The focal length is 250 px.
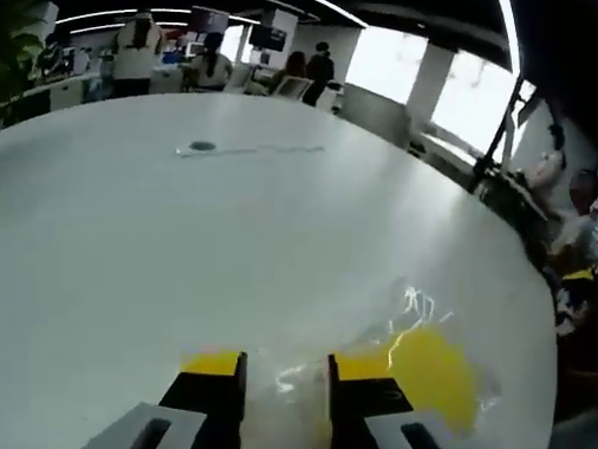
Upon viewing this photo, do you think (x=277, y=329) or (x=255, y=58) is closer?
(x=277, y=329)

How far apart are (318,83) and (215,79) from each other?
1.419m

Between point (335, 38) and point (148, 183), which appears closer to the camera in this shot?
point (148, 183)

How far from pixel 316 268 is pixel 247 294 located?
0.064 m

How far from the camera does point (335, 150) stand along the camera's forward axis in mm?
504

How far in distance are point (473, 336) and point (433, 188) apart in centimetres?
41.3

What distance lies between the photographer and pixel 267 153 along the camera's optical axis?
389 mm

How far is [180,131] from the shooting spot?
1.273 feet

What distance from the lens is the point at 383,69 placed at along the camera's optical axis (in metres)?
4.234

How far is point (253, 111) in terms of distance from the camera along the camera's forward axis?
0.642 meters

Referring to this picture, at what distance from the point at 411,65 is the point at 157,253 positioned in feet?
17.493

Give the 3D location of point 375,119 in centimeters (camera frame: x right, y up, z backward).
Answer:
(45.0, 61.5, -133.5)

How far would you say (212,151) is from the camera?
1.123 feet

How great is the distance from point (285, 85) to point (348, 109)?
5.516 ft

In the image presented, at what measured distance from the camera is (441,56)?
3.330 m

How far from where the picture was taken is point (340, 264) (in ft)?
0.710

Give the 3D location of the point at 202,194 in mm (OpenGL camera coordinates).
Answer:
(-100, 32, -247)

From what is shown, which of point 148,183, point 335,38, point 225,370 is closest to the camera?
point 225,370

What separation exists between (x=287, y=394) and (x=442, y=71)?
5.189m

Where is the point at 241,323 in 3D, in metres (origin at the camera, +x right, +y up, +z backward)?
(-0.035, -0.061, -0.144)

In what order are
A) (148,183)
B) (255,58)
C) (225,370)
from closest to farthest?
(225,370) < (148,183) < (255,58)

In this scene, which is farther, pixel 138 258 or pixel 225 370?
pixel 138 258

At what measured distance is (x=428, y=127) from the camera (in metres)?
3.910
